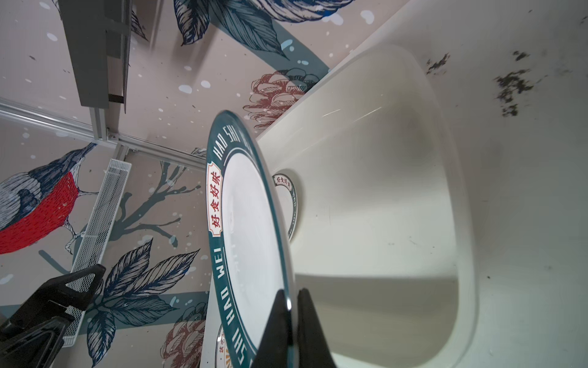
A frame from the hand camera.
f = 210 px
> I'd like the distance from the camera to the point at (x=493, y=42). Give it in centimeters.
The camera is 23.1 cm from the point at (x=493, y=42).
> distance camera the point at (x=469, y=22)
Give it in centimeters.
Estimated at 25.5 cm.
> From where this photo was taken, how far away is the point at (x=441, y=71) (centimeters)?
About 26.7 cm from the camera.
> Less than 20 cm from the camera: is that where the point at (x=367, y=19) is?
No.
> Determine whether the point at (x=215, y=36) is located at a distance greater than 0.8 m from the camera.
No.
